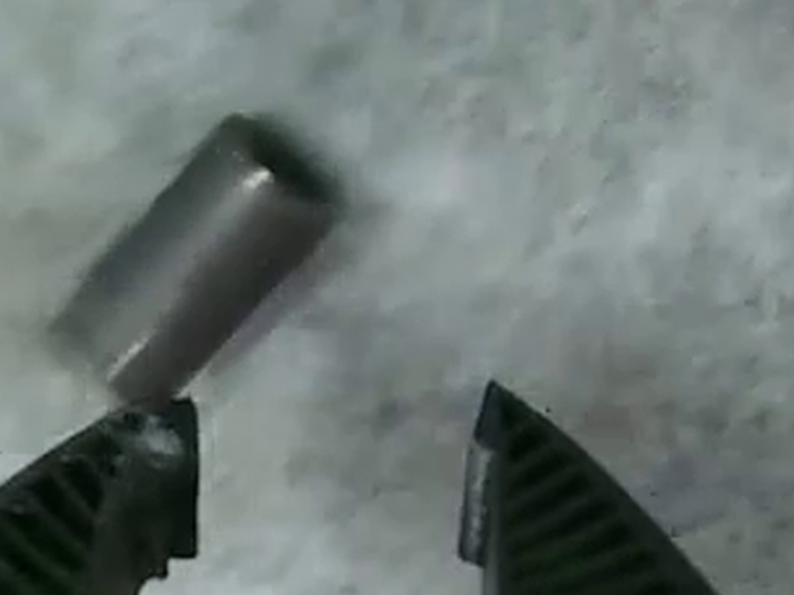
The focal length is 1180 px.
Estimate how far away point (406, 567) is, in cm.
18.0
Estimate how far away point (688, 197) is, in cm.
15.1
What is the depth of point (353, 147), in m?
0.146
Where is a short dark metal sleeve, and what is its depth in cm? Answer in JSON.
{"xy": [197, 257], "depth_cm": 14.9}
